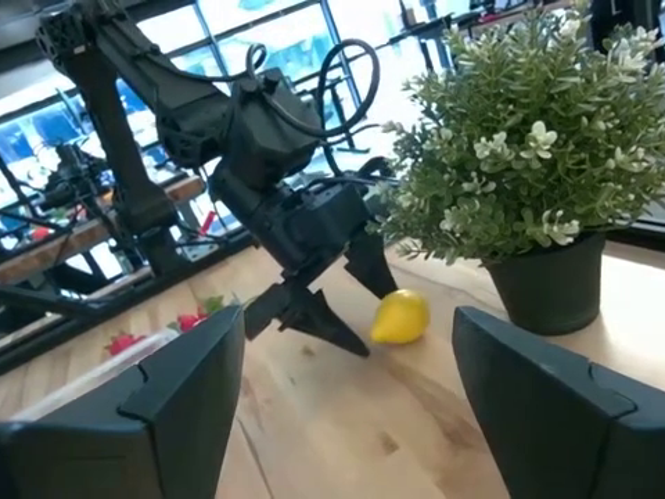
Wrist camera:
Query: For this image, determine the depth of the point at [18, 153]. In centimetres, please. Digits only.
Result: 367.4
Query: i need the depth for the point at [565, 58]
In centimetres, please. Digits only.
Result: 25.7
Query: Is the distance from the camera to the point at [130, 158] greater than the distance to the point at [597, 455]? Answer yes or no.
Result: Yes.
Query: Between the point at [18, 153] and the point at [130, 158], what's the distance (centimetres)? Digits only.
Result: 391.7
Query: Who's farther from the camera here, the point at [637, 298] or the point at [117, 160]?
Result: point at [117, 160]
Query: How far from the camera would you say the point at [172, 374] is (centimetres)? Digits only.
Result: 6.9
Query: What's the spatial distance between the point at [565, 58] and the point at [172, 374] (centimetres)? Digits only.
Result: 27.6
